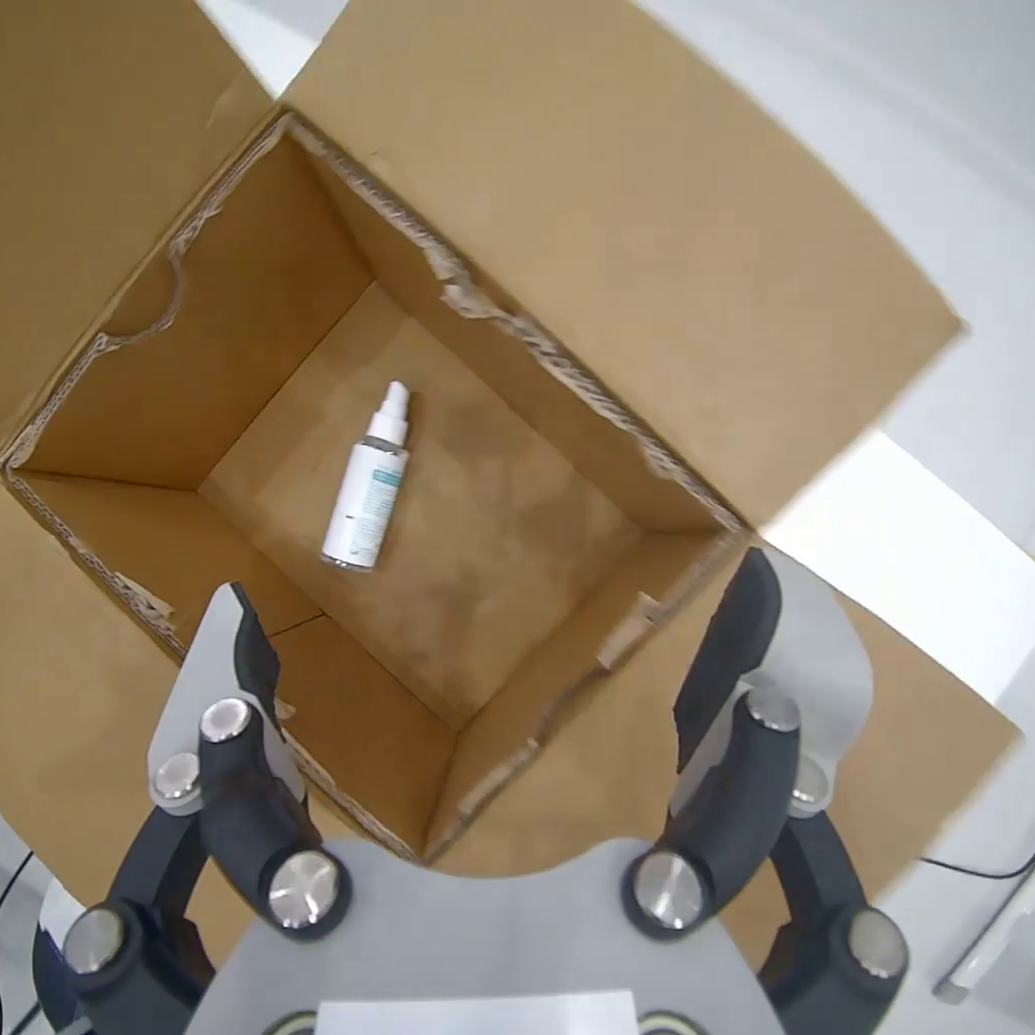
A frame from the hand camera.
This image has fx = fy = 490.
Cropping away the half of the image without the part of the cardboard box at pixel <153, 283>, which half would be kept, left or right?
left
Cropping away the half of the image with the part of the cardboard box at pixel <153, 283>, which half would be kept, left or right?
right
